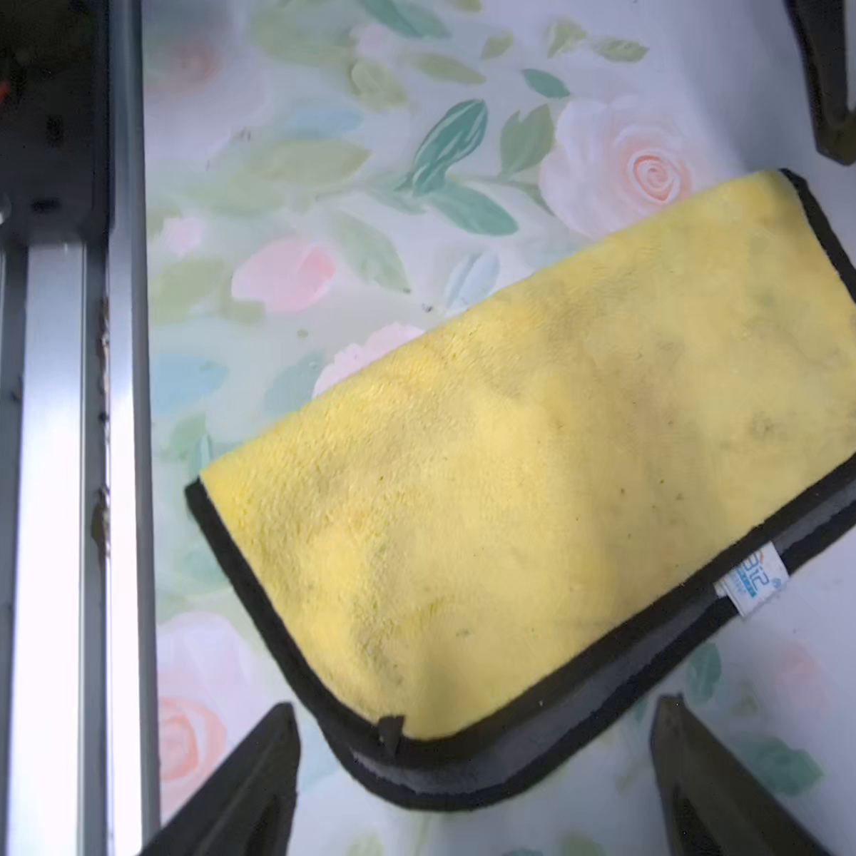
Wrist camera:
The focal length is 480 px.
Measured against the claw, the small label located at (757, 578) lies right.
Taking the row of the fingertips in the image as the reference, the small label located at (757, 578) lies above it.
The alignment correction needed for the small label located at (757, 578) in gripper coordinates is 118 millimeters to the right and 44 millimeters down.
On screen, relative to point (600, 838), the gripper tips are higher.
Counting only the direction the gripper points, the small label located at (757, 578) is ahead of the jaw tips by 89 millimeters.
